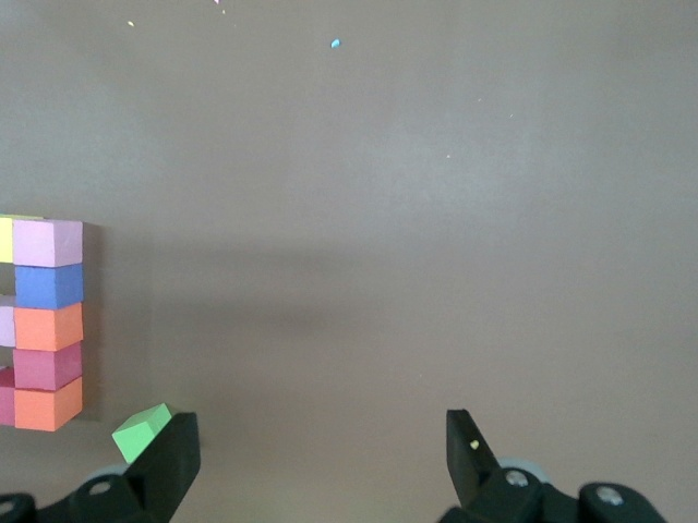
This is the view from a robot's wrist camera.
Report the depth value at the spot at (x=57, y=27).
593 millimetres
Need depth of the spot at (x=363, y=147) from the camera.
599 millimetres
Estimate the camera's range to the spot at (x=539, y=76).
574 millimetres
